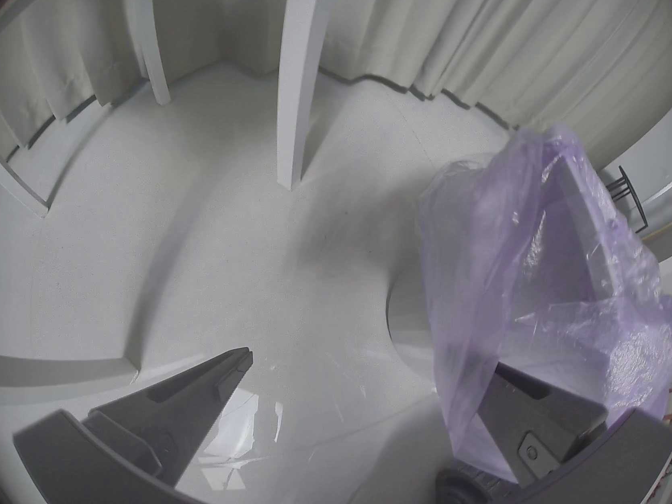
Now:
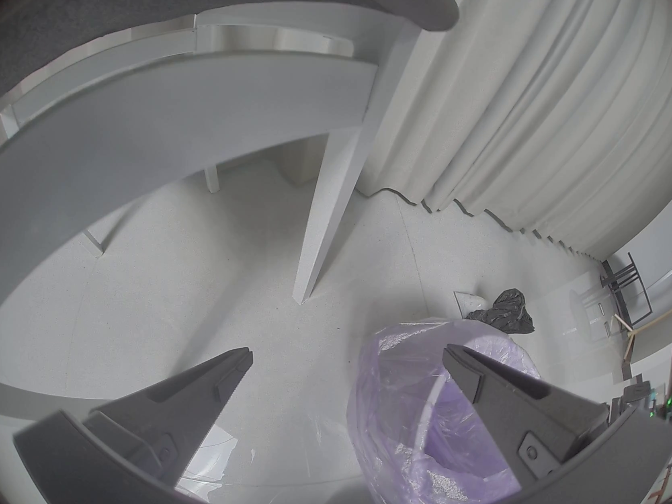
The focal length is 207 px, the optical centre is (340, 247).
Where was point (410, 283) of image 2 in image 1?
[418, 163]
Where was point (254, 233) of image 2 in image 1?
[218, 129]
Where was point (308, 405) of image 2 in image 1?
[328, 319]
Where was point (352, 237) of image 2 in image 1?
[340, 118]
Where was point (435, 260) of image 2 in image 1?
[439, 142]
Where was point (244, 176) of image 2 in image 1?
[199, 84]
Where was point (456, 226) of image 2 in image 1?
[452, 114]
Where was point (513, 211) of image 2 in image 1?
[507, 103]
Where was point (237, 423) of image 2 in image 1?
hidden
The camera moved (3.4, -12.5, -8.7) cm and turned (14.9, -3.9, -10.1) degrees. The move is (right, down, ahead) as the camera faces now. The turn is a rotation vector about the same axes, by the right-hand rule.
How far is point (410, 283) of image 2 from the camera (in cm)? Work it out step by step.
Same point in image 1: (418, 163)
Lens distortion: too large to triangulate
Depth by eye ≈ 49.5 cm
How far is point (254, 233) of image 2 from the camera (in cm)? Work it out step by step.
Same point in image 1: (218, 129)
Lens distortion: too large to triangulate
Depth by eye ≈ 45.7 cm
